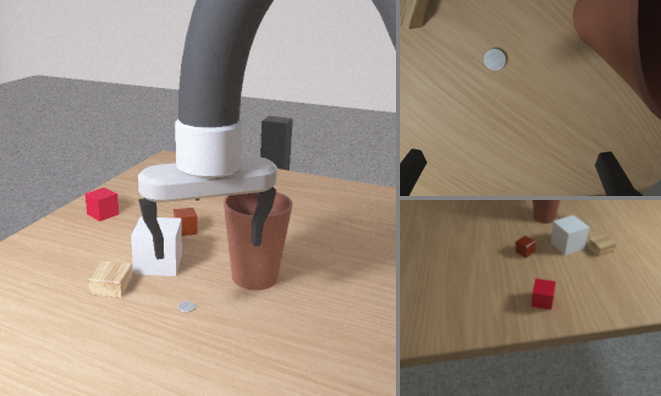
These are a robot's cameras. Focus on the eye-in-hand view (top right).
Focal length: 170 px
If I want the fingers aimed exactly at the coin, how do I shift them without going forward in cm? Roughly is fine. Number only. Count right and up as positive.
-2, 3
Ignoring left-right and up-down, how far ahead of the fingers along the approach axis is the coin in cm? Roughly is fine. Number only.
9
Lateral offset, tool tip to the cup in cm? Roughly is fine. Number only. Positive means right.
11
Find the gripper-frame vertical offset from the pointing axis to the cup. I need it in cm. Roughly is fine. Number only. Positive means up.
6
